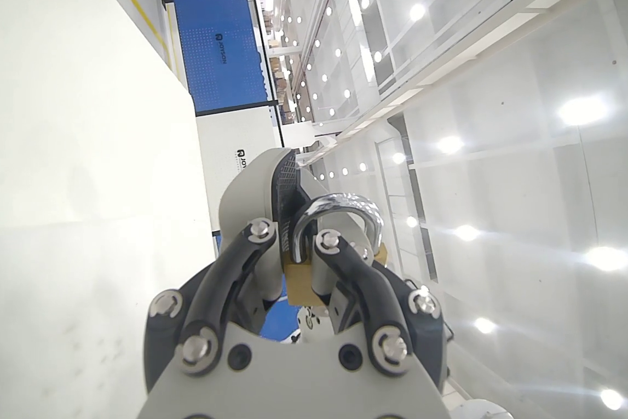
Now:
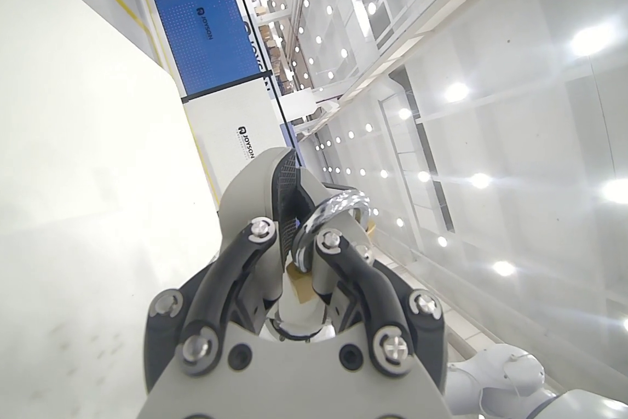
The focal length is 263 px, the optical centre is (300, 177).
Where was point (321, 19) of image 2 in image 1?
[329, 60]
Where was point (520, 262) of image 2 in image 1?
[500, 320]
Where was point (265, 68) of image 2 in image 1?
[271, 98]
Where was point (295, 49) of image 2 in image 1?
[301, 83]
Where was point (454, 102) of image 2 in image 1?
[447, 153]
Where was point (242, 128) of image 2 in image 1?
[240, 151]
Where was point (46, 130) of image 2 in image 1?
[88, 134]
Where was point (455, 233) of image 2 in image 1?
[438, 283]
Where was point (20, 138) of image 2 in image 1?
[67, 139]
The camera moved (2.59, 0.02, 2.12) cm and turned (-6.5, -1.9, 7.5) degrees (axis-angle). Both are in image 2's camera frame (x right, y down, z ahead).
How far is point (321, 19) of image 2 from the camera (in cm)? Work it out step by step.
Same point in image 1: (329, 60)
Lens distortion: small
Without the rotation = (329, 60) rotated by (6.5, 1.9, -7.5) degrees = (321, 18)
Shift in y = 18 - 19 = -1 px, too small to triangulate
Depth ≈ 782.2 cm
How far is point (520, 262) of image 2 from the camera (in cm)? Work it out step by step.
Same point in image 1: (500, 320)
Lens distortion: too large to triangulate
Depth ≈ 566.7 cm
